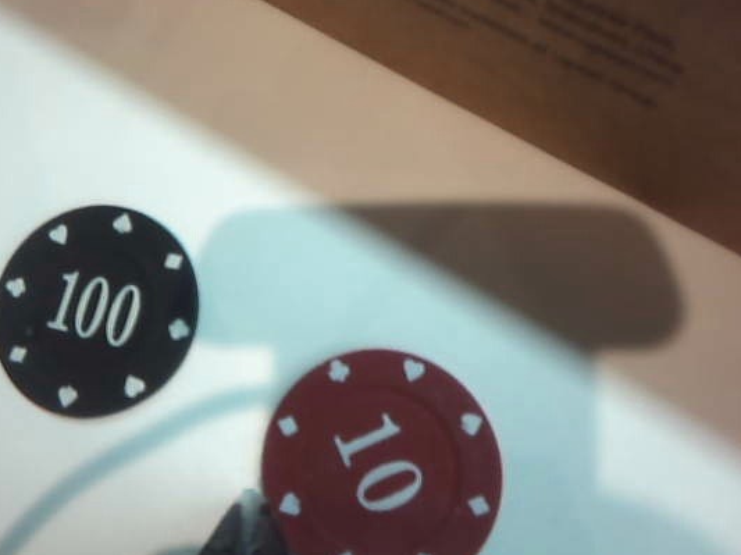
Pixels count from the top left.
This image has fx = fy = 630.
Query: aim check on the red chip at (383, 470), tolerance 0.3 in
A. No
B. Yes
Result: A. No
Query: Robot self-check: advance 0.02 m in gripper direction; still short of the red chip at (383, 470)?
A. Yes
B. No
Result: B. No
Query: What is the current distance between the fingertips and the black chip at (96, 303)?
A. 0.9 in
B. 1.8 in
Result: B. 1.8 in
